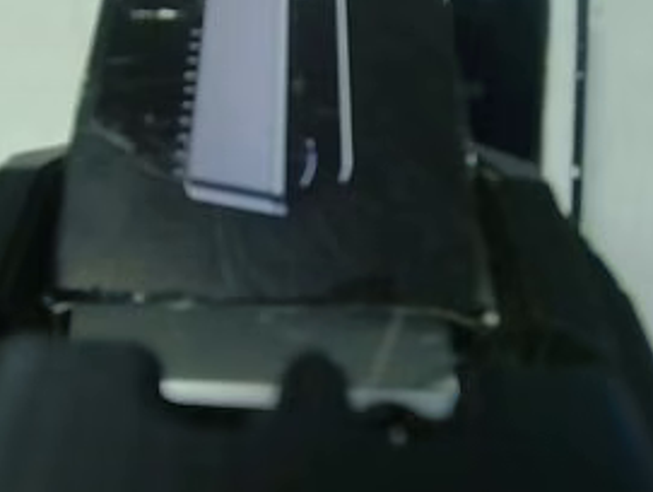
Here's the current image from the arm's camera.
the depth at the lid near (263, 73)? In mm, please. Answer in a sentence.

Relative to the camera, the lid near (263, 73) sits at a depth of 96 millimetres.

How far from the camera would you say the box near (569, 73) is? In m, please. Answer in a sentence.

In camera coordinates, the box near (569, 73) has a depth of 0.195 metres.

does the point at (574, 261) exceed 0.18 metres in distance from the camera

No.

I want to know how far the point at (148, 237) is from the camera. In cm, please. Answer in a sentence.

The point at (148, 237) is at a depth of 8.2 centimetres.

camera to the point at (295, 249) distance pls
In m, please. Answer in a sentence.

From where the picture was taken, the point at (295, 249) is about 0.083 metres away.

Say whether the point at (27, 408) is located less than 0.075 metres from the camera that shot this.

Yes.

